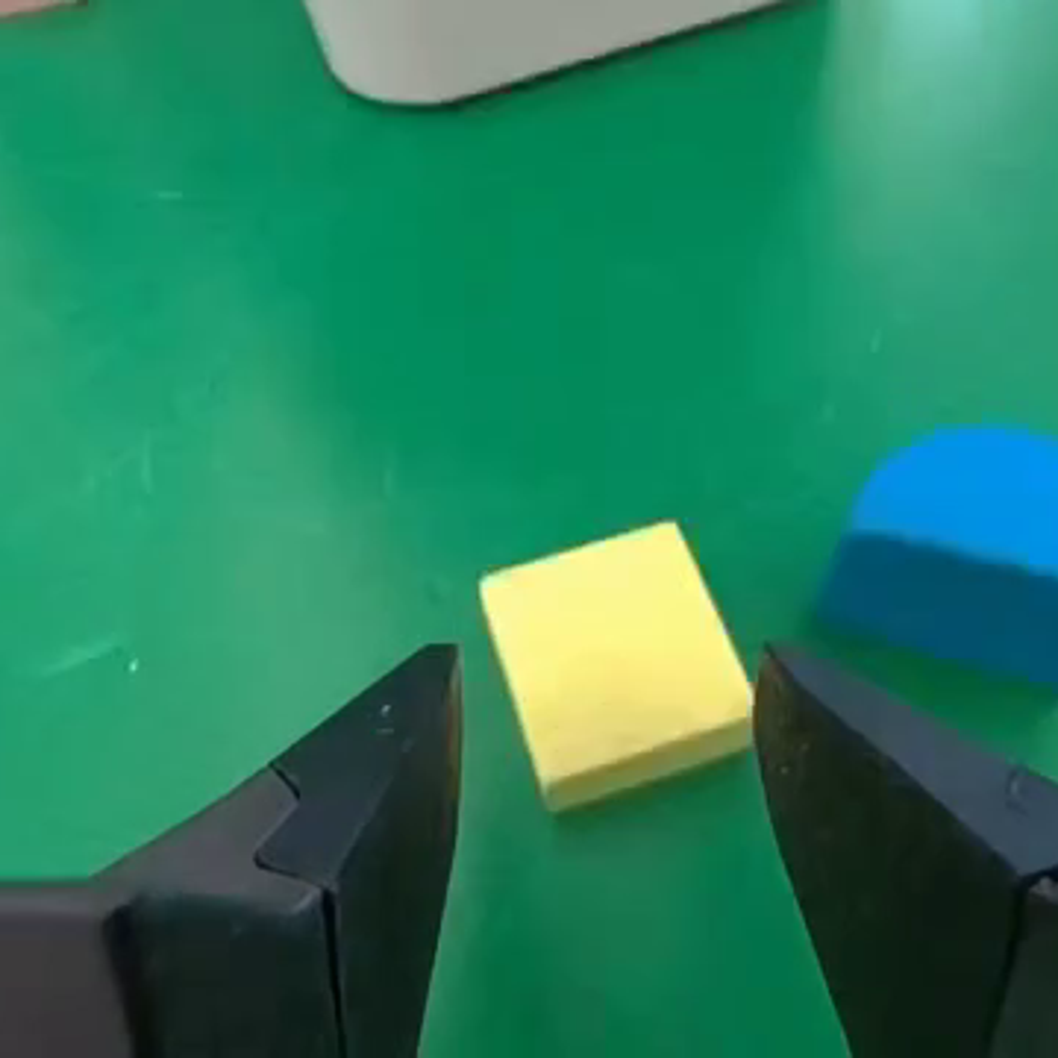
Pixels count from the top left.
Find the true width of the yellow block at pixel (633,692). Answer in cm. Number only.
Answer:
3.0
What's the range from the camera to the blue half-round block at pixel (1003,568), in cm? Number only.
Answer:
11.6
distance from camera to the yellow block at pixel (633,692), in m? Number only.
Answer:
0.126
